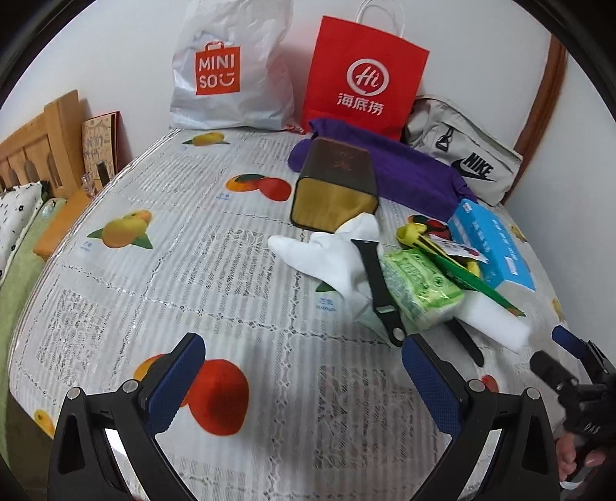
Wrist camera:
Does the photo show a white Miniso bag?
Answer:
Yes
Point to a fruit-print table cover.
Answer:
<231, 239>
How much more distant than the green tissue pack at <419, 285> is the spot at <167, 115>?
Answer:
Compared with the green tissue pack at <419, 285>, the spot at <167, 115> is farther from the lens by 29.8cm.
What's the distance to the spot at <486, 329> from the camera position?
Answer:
The spot at <486, 329> lies at roughly 16.1cm from the camera.
